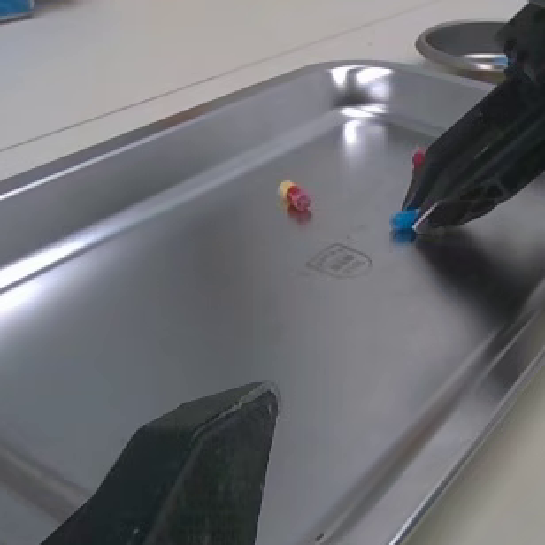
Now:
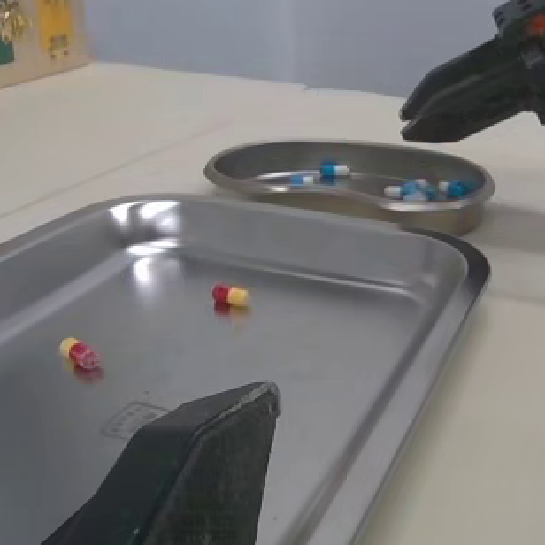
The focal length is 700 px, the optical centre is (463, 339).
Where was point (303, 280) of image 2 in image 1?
hidden
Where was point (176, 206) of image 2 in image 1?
[388, 74]
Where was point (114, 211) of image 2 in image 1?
[333, 73]
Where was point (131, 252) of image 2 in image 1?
[344, 113]
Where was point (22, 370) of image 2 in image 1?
[245, 204]
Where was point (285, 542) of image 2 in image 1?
[457, 385]
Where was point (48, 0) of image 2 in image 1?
out of view
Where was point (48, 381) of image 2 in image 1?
[266, 216]
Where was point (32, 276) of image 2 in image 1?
[259, 124]
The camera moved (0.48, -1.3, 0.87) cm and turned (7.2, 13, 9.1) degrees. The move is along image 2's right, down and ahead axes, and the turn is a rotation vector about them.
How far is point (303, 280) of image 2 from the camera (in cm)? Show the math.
Match in image 1: hidden, so can't triangulate
Depth: about 33.9 cm
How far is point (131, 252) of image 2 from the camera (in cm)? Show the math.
Match in image 1: (344, 113)
Lens distortion: small
Corrected for the turn = (344, 113) rotated by (-7.2, -13, -9.1) degrees = (148, 229)
Shift in y = 229 - 252 = -23 px
Pixels from centre = 229 - 339 = -110 px
Depth = (focal length * move down - pixels from centre * move ahead) / shift = (700 * (-1.3) - (-110) * 0.87) / (-23) = (-910 - (-95.7)) / (-23) = -814.3 / (-23) = 35.4 cm
